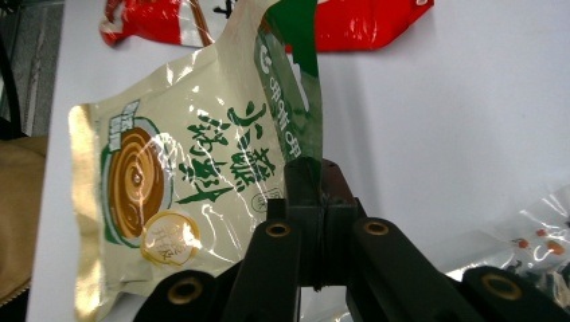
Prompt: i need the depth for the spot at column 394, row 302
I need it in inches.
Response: 2.0 inches

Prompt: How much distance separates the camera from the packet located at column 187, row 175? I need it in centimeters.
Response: 15.1 centimeters

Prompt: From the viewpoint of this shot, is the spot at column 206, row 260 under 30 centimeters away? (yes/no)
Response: yes

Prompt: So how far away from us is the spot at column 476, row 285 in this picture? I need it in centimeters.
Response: 5.4 centimeters

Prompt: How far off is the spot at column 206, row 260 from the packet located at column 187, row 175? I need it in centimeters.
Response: 4.4 centimeters

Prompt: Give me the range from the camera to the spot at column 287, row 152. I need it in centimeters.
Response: 12.1 centimeters

